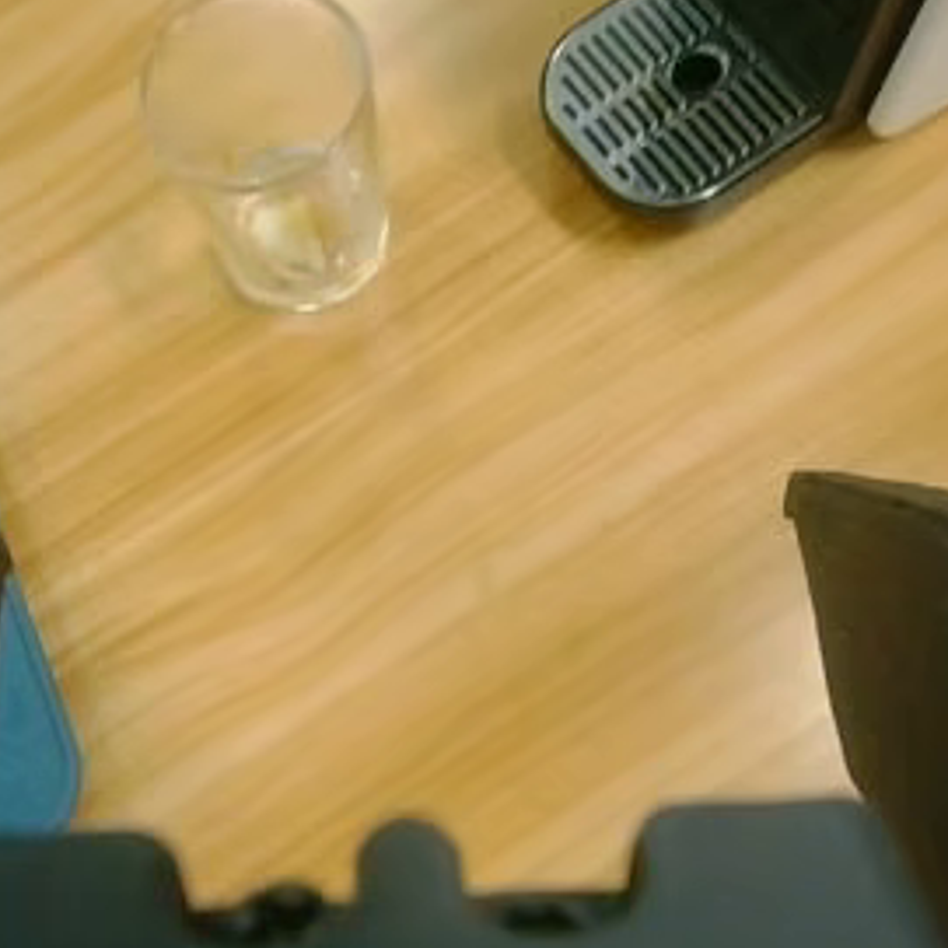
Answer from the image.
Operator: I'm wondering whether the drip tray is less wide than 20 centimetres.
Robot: Yes
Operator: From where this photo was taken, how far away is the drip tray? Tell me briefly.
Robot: Relative to the camera, the drip tray sits at a depth of 36.6 centimetres.
